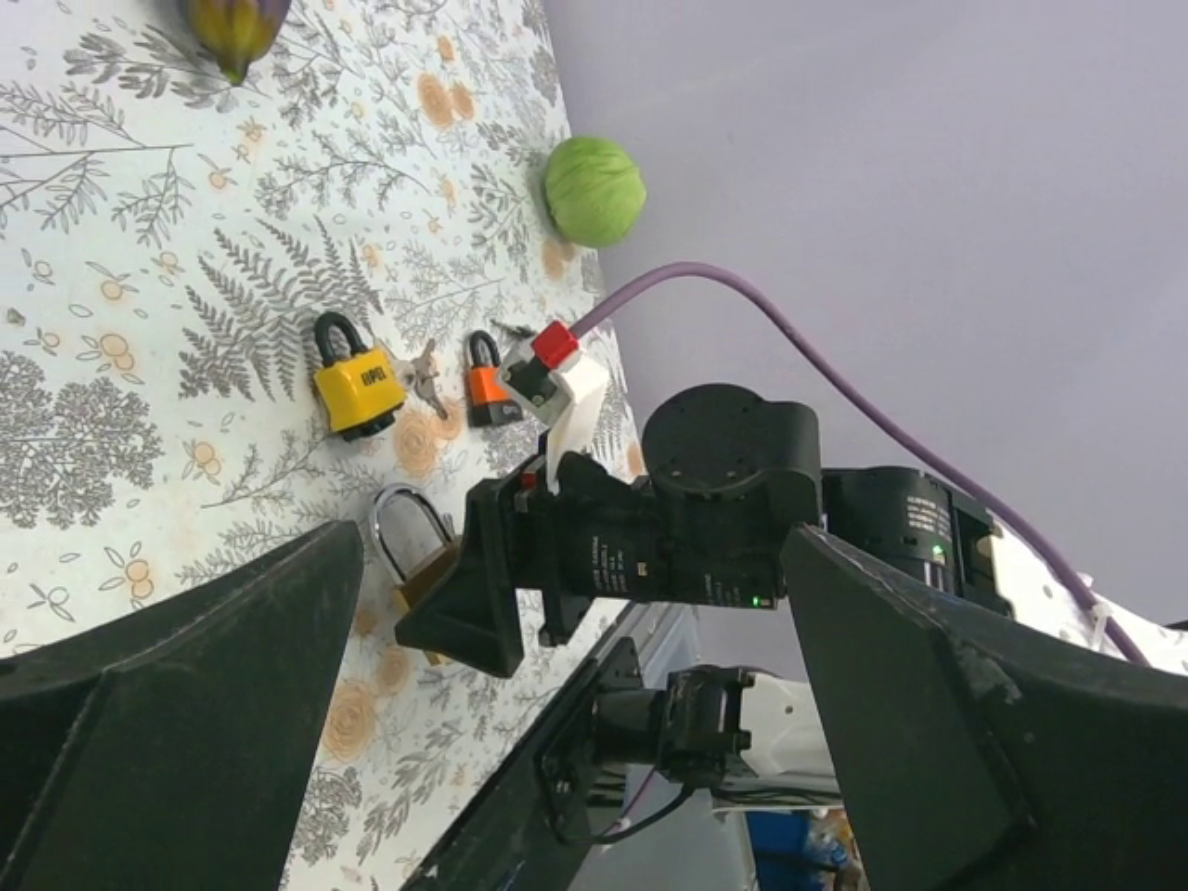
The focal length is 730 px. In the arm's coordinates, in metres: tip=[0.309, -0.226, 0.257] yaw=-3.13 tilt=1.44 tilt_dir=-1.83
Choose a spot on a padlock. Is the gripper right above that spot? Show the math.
Padlock: pixel (361, 390)
Where the gripper would land: left of the picture
Error right in the picture ≈ 0.132 m
Error up in the picture ≈ 0.138 m
Picture right, in the arm's axes = (cos(yaw), sin(yaw)) = (cos(-3.13), sin(-3.13)) = (-1.000, -0.012)
Picture up, in the arm's axes = (-sin(yaw), cos(yaw)) = (0.012, -1.000)
Move = error right · picture right + error up · picture up = 0.132 · (-1.000, -0.012) + 0.138 · (0.012, -1.000) = (-0.130, -0.140) m
Target = tip + move = (0.309, -0.226) + (-0.130, -0.140) = (0.179, -0.366) m
Length of the move = √((-0.130)² + (-0.140)²) = 0.191 m
Lined up (within 0.02 m)? 0.191 ≥ 0.02, so no
